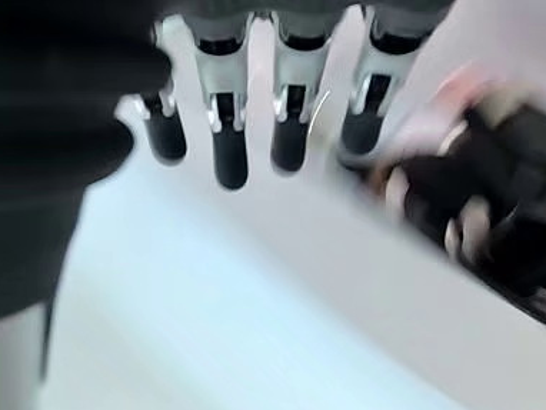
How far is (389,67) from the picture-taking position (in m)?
0.14

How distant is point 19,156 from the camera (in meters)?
0.06

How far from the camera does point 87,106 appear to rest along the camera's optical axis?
0.07 metres

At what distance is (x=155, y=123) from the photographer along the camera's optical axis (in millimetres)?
173

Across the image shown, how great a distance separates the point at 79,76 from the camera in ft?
0.20

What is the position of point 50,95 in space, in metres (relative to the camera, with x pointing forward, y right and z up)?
(0.060, -0.030, 0.015)

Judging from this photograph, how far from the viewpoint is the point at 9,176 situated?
0.203 ft

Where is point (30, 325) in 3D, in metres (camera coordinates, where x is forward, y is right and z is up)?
(0.081, -0.046, -0.023)

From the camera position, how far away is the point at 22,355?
8.3 centimetres

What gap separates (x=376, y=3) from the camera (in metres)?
0.10

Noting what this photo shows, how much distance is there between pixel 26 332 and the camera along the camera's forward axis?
0.08 meters

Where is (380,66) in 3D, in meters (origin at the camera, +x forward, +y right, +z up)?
(0.145, 0.033, 0.043)
